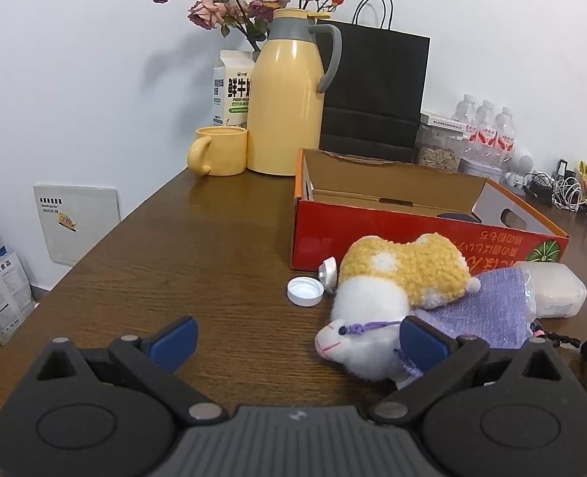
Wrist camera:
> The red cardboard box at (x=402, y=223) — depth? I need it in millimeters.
I'd estimate 267 mm.
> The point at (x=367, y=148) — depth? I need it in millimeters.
I'd estimate 668 mm.
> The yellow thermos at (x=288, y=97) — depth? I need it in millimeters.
I'd estimate 501 mm.
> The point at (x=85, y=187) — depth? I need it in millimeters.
I'd estimate 874 mm.
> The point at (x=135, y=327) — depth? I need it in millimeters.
I'd estimate 213 mm.
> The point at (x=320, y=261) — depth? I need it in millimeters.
I'd estimate 291 mm.
